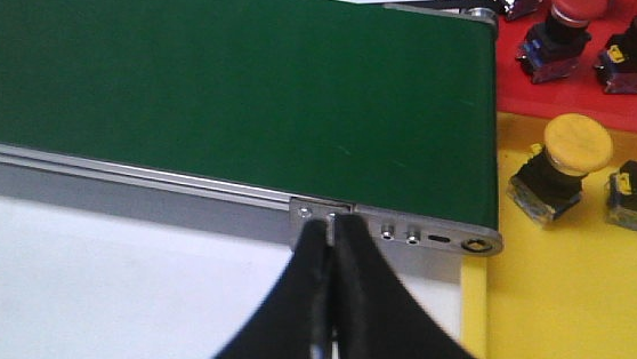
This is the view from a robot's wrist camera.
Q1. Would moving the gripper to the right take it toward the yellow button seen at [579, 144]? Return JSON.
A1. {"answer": true}

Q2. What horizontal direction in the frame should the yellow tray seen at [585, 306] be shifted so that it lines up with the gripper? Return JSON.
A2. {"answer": "left"}

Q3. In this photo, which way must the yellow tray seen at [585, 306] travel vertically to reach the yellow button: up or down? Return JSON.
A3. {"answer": "up"}

